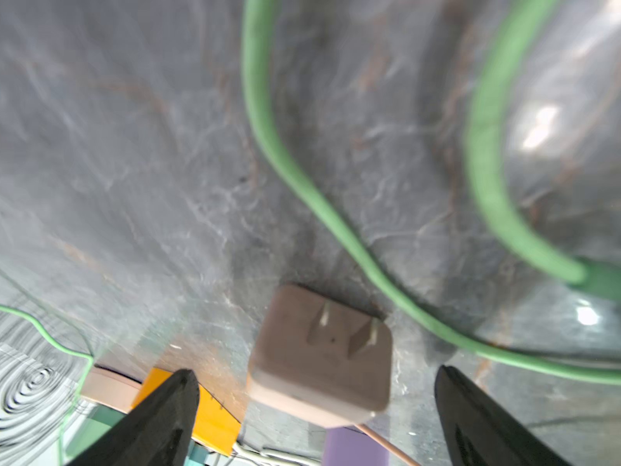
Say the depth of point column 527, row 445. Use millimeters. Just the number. 59
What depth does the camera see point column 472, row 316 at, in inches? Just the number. 2.9
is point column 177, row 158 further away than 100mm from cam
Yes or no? no
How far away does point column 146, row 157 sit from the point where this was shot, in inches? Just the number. 2.6
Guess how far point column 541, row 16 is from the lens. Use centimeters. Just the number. 3.1
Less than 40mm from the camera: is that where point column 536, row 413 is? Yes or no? no
